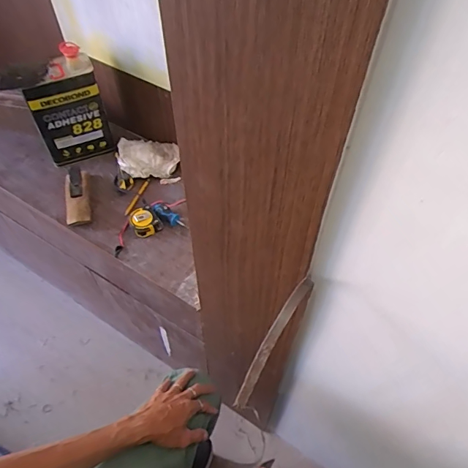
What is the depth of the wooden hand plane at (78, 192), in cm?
99.5
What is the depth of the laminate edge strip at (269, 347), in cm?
49.7
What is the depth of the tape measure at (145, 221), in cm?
96.1
